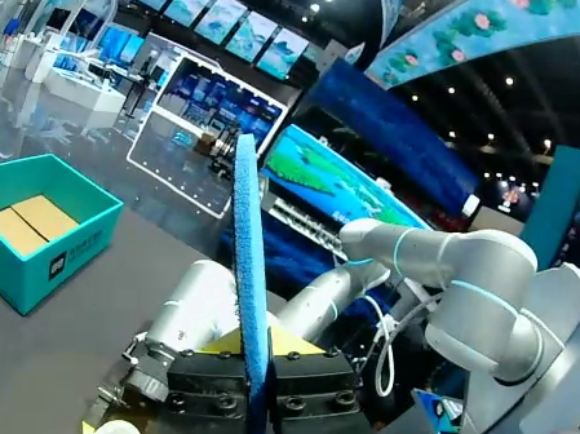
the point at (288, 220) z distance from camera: 2.4 metres
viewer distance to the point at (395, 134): 2.3 metres
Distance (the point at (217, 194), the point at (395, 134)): 3.2 metres
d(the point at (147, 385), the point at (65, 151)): 3.6 metres
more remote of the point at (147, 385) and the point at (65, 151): the point at (65, 151)
